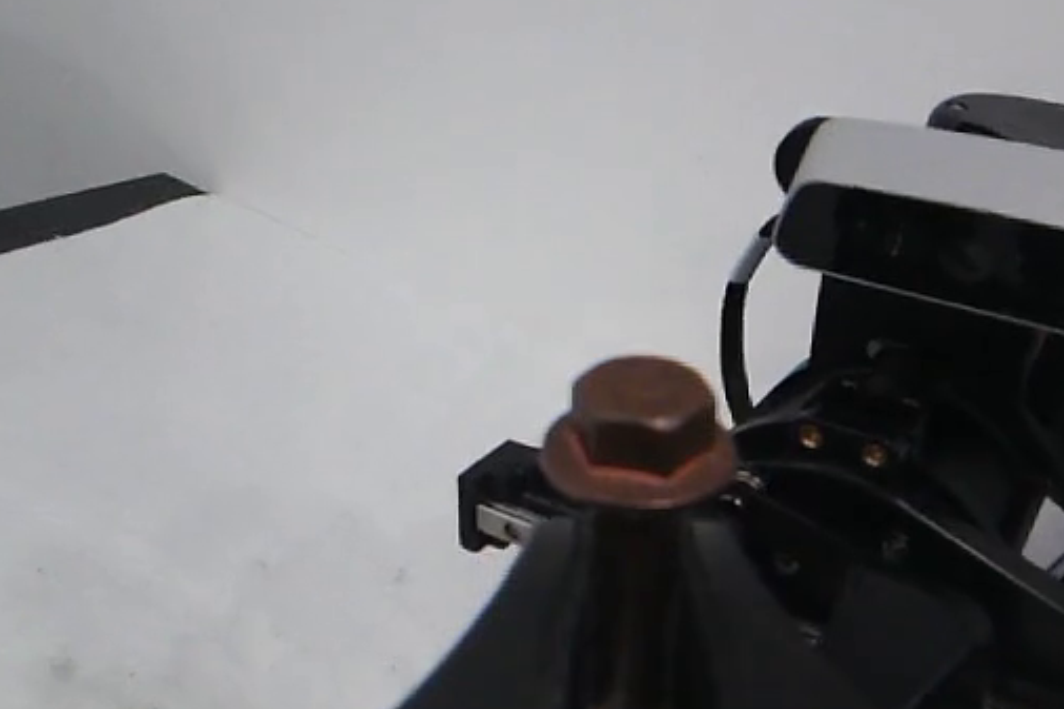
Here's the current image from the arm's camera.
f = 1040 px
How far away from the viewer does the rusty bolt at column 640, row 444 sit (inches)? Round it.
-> 4in
